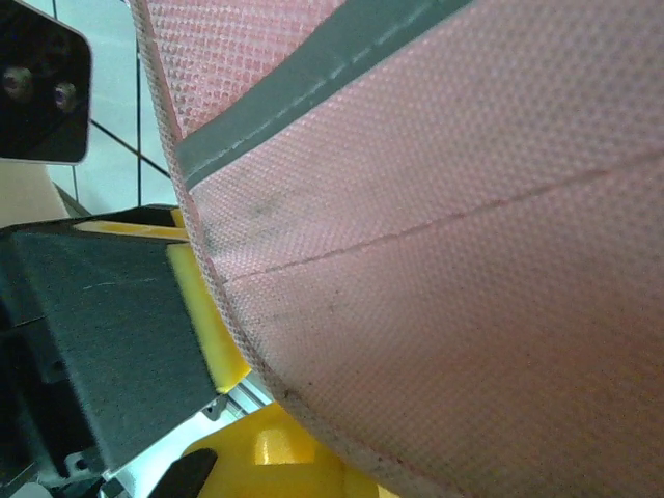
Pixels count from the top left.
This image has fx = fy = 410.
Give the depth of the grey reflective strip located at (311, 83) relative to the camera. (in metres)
About 0.060 metres
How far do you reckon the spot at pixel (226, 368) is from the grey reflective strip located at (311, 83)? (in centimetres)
About 6.5 centimetres
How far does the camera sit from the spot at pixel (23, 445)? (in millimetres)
About 104 millimetres
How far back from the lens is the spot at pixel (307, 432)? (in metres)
About 0.069 metres
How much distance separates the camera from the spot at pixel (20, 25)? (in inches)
About 4.4 inches
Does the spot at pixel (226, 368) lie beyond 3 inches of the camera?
Yes
